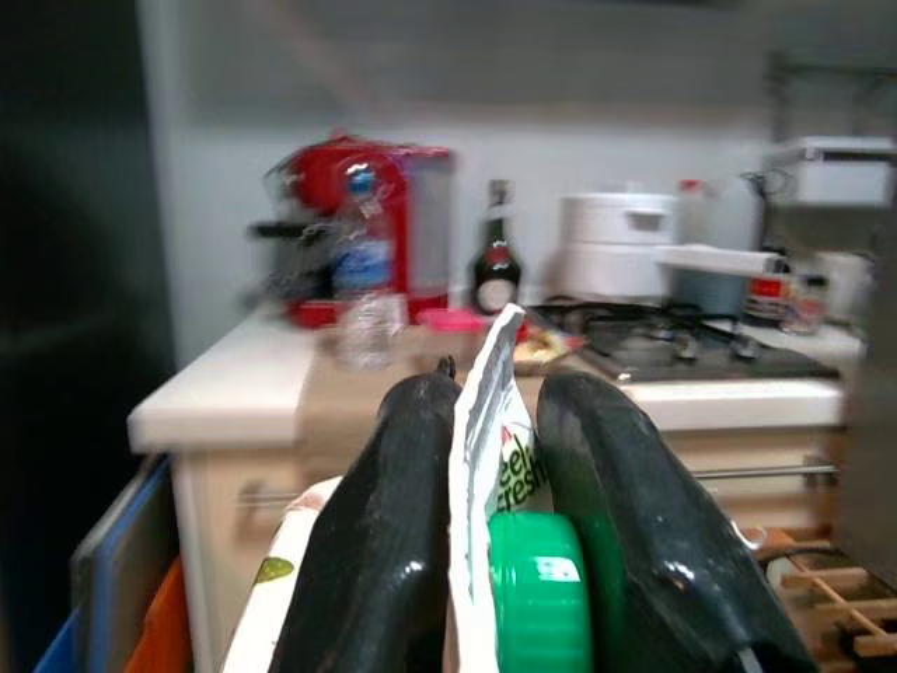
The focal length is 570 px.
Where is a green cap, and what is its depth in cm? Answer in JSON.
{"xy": [543, 623], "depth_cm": 6.4}
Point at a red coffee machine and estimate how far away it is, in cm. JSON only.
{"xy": [415, 174], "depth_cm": 82.6}
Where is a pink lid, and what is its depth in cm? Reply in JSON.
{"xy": [437, 318], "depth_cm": 60.7}
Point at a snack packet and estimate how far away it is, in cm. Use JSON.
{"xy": [496, 473], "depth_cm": 8.9}
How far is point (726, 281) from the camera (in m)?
0.94
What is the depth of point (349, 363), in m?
0.65
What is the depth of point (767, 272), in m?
0.77
